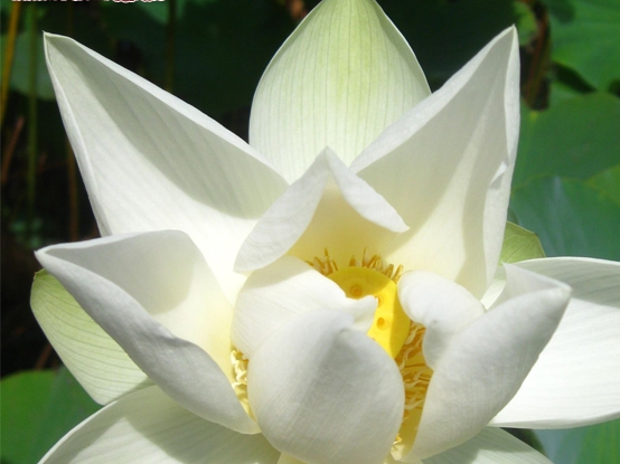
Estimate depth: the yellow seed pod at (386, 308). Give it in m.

About 0.287 m.

